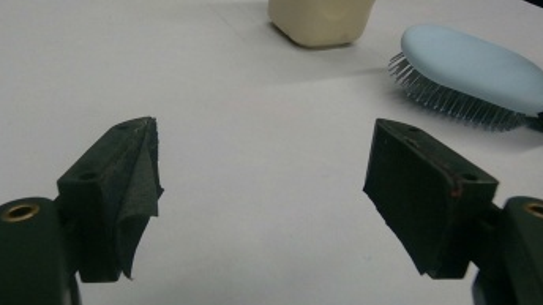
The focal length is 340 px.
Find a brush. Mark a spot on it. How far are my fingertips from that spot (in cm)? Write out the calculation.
Where the fingertips would meet: pixel (261, 149), depth ≈ 10.8 cm
Brush: pixel (458, 73), depth ≈ 25.0 cm
Ahead = object depth − fingertip depth = 25.0 − 10.8 = 14.2 cm
Right of the fingertips ≈ 15.1 cm
Down from the fingertips ≈ -6.2 cm
Distance = √(ahead² + right² + down²) = √(14.2² + 15.1² + (-6.2)²) = 21.6 cm
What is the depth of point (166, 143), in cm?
20.7
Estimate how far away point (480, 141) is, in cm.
25.0
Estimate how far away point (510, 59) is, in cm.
26.7
